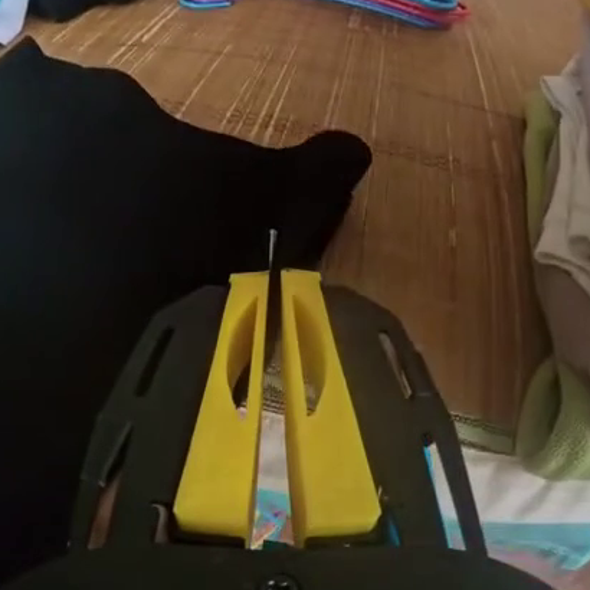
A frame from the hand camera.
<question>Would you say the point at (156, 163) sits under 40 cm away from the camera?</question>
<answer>Yes</answer>
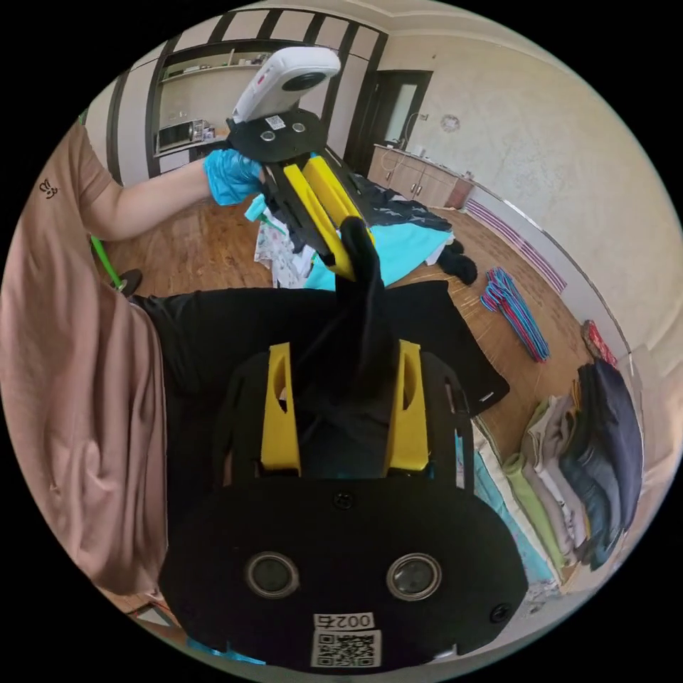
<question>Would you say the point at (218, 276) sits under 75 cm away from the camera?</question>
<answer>No</answer>
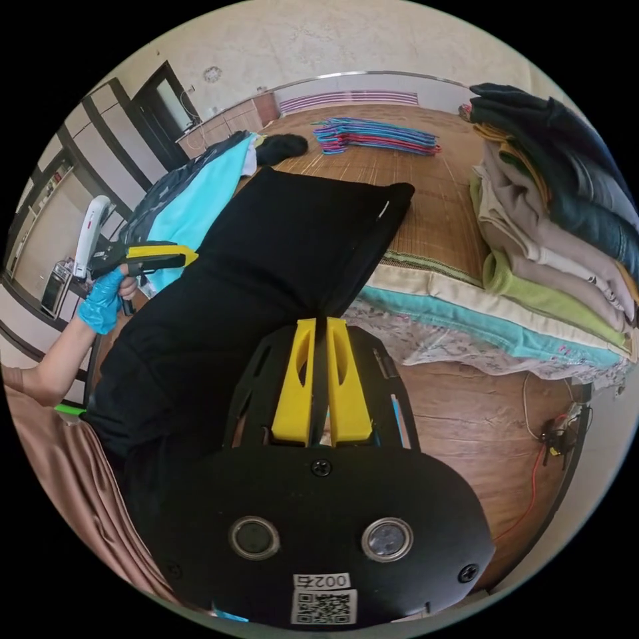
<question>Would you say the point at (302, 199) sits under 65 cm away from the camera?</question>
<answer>Yes</answer>
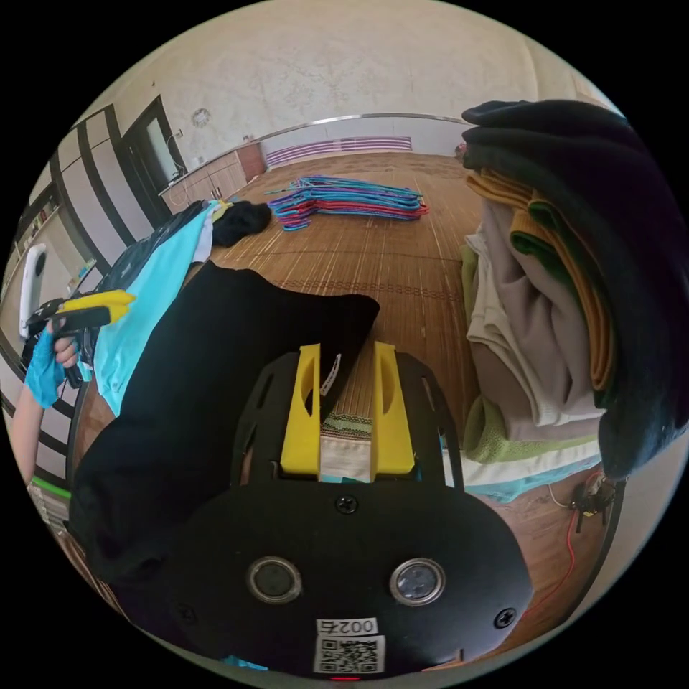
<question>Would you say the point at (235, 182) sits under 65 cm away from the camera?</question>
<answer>No</answer>
